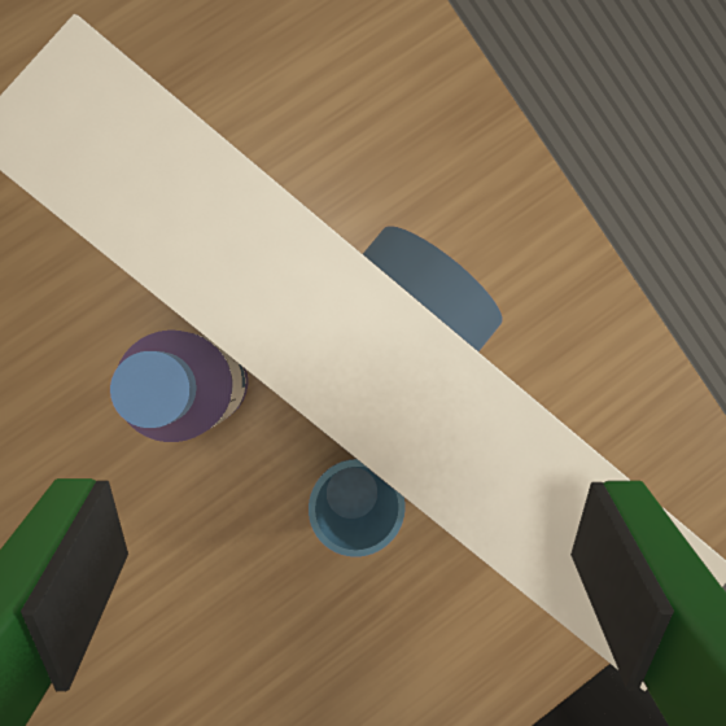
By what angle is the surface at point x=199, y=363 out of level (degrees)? 63 degrees.
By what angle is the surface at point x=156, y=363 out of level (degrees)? 0 degrees.
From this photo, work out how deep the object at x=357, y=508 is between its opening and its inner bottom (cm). 4 centimetres.
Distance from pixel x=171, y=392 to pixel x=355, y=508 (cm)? 16 centimetres.
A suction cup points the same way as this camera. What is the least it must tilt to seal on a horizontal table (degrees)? 5 degrees.
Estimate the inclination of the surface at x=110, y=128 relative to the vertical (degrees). 90 degrees.
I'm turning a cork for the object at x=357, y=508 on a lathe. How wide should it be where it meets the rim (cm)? 4 centimetres.
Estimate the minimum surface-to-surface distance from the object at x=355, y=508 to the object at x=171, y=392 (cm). 6 centimetres.
